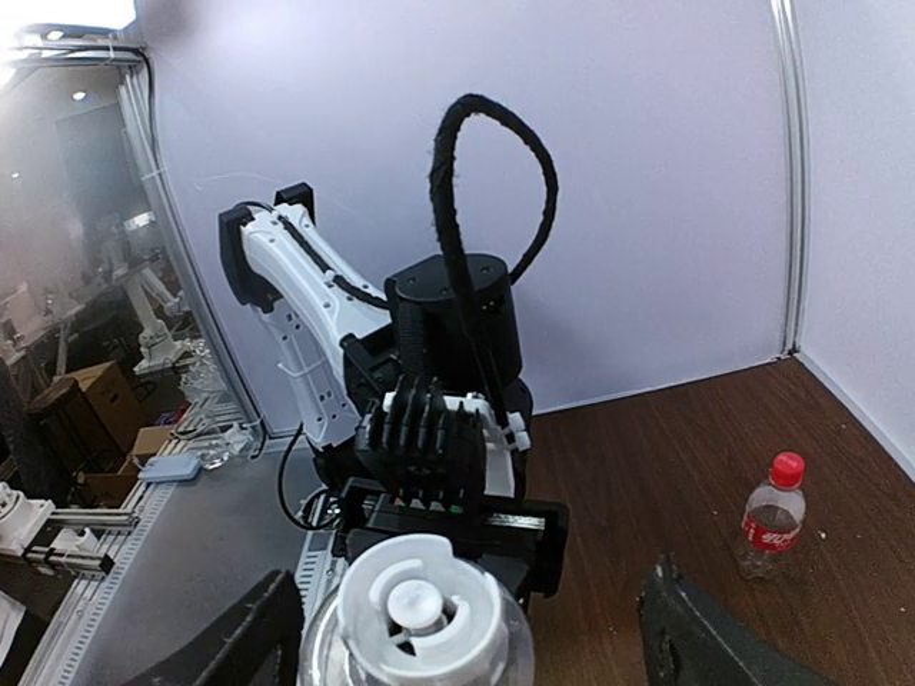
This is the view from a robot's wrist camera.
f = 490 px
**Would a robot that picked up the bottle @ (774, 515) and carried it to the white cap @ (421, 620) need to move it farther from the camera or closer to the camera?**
closer

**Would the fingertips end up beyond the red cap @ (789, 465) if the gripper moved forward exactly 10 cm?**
no

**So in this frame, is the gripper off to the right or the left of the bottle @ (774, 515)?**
left

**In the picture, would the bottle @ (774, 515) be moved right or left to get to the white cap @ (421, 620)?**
left

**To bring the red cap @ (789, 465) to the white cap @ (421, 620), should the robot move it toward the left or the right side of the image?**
left

